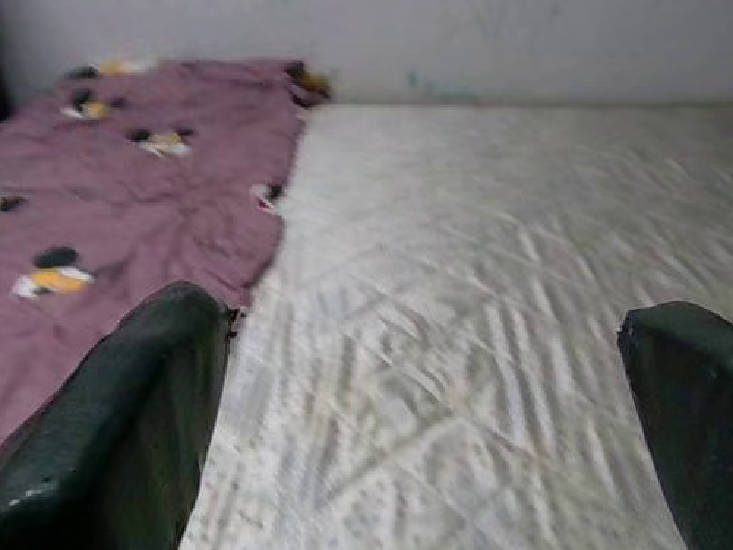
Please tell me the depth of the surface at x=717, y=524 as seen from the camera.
0.075 meters.

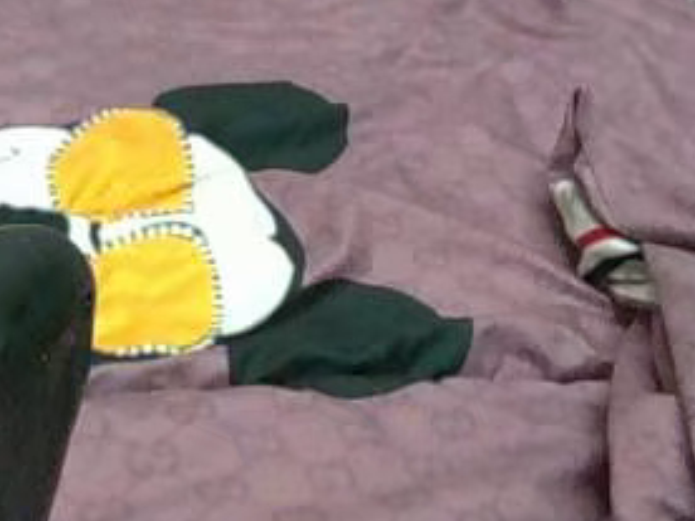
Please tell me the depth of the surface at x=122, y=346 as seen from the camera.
0.398 meters.

